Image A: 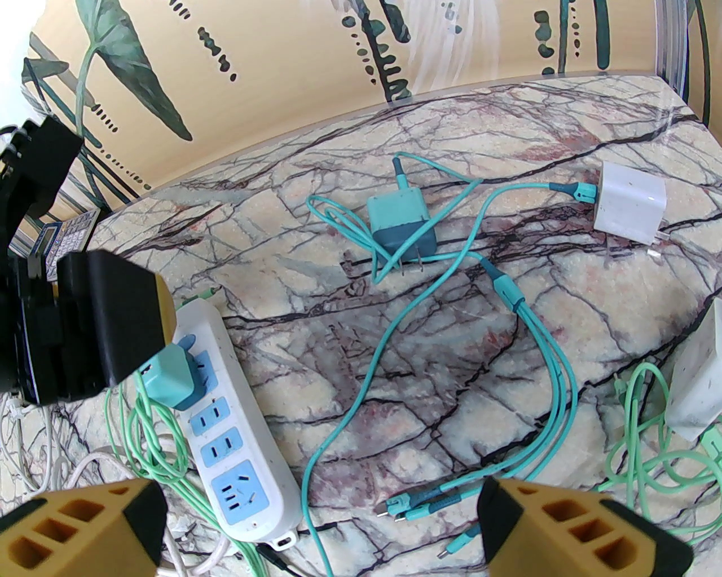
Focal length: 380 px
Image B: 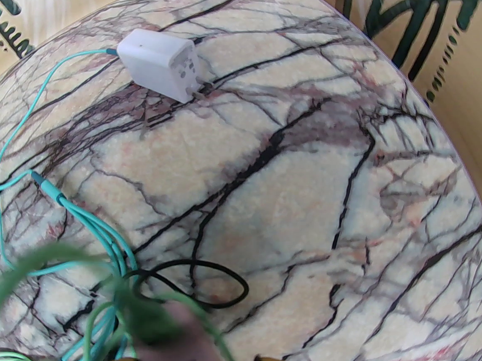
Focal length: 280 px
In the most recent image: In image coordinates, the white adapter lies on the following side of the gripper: left.
